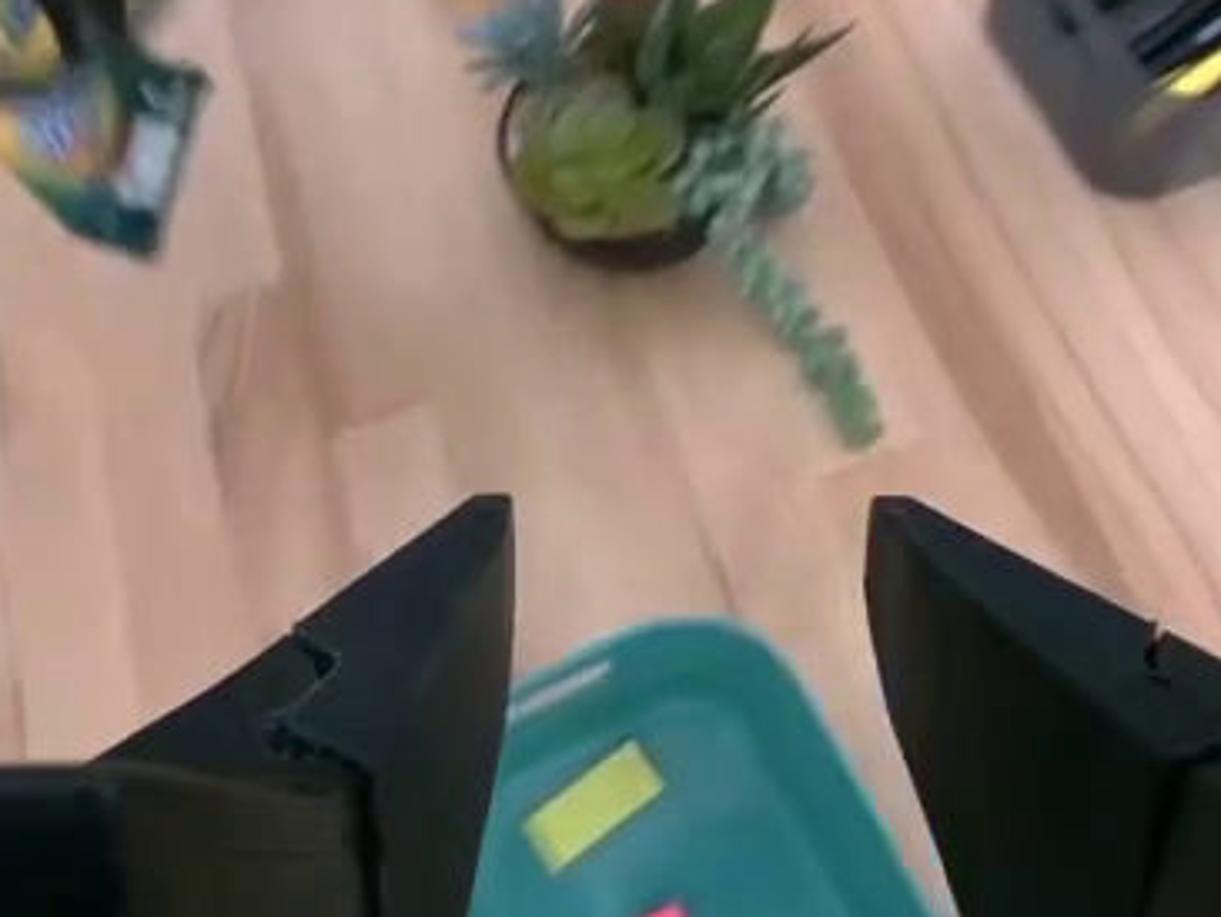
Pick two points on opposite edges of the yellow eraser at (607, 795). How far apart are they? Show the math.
True size ≈ 4.8 cm
Endpoints: (537, 849), (649, 764)
Size in pixels = √((649 - 537)² + (849 - 764)²) = 141 px
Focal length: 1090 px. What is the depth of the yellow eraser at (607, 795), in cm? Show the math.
Depth = focal length × true size / size in pixels = 1090 × 4.8 / 141 = 37.1 cm
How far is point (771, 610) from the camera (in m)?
0.407
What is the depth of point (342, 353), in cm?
46.9
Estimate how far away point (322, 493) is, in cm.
44.5
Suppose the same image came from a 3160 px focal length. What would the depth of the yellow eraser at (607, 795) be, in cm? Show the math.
Depth = focal length × true size / size in pixels = 3160 × 4.8 / 141 = 107.6 cm
